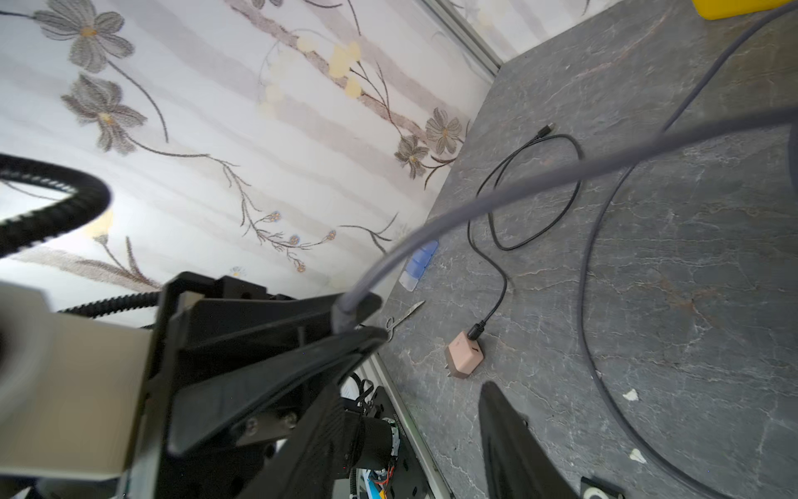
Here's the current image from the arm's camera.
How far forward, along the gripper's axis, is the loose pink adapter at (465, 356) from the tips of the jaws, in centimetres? 20.9 cm
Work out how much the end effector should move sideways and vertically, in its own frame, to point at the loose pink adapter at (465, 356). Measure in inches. 3.1 in to the right, 8.1 in down
